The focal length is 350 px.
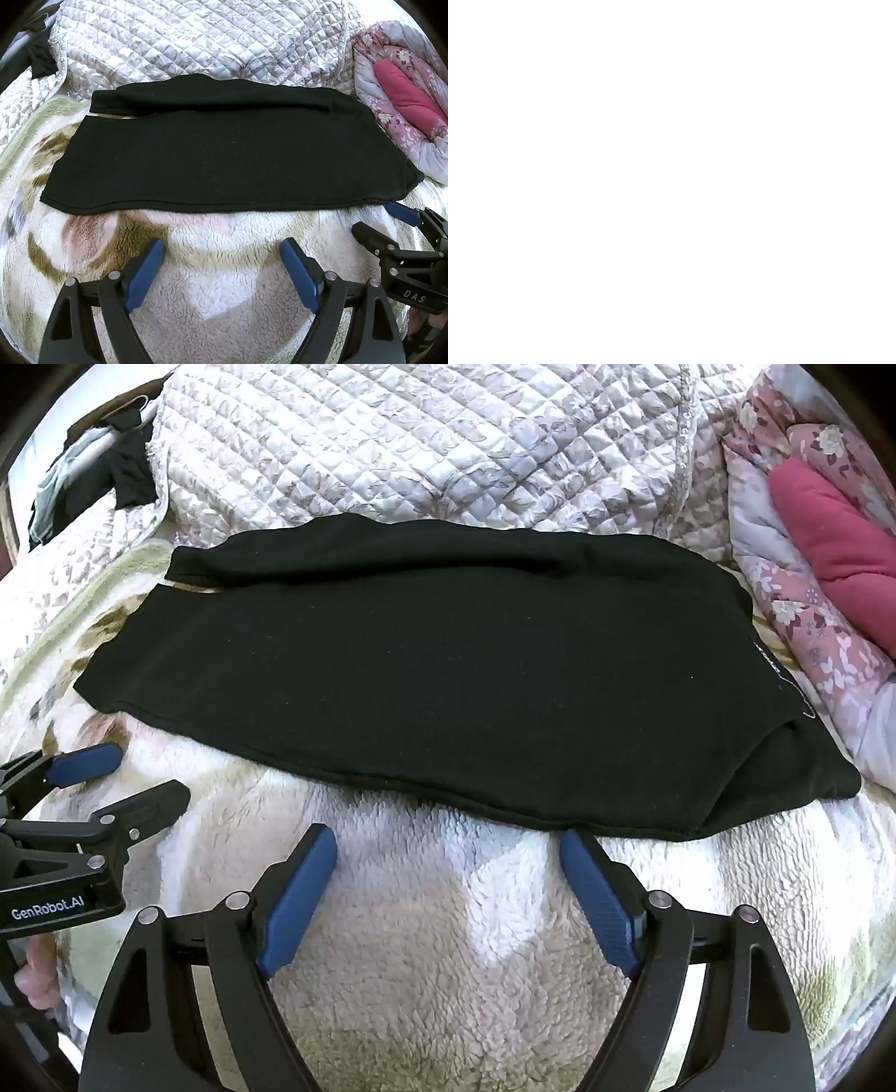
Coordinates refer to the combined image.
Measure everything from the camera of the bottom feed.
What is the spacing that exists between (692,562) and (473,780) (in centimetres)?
26.9

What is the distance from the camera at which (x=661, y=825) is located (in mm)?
101

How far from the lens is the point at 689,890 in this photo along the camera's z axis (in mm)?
95

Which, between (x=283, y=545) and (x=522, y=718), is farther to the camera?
(x=283, y=545)

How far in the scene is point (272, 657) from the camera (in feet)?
0.569

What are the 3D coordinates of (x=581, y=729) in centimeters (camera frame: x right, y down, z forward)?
(5.3, -0.5, 12.7)

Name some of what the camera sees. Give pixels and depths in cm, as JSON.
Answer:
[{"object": "fleece blanket", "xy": [449, 952], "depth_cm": 9.1}]

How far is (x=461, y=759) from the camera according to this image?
0.401 feet

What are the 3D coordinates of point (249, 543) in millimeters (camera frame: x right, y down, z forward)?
(-212, -215, 288)

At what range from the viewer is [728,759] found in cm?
10.3

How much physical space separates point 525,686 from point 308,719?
0.094 metres

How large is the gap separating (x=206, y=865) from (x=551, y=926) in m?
0.127

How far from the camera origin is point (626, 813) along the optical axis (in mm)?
105

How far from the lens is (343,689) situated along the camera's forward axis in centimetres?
15.0

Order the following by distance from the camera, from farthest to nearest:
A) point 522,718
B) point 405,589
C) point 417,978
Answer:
1. point 405,589
2. point 522,718
3. point 417,978

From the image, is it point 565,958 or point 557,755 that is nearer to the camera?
point 565,958

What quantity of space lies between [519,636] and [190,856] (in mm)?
182

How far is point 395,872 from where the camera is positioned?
108 millimetres
